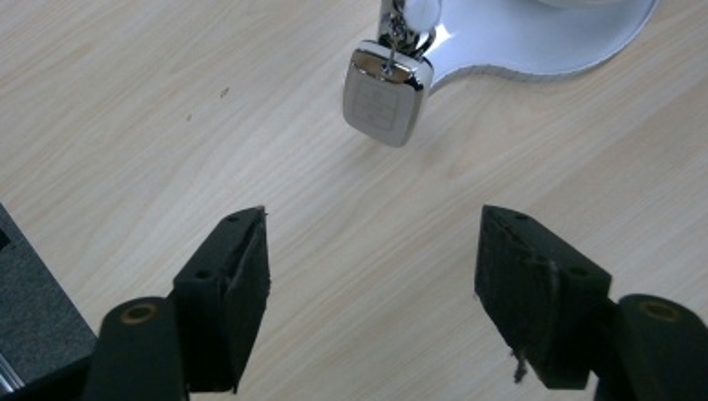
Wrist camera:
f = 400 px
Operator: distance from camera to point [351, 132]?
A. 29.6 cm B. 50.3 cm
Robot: A. 29.6 cm
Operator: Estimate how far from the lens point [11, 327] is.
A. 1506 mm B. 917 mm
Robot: B. 917 mm
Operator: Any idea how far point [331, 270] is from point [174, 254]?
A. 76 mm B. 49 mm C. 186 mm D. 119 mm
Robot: D. 119 mm
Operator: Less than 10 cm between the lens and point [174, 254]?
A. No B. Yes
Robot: A. No
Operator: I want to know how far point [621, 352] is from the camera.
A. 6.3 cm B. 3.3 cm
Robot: A. 6.3 cm
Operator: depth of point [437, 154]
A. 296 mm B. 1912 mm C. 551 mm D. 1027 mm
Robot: A. 296 mm
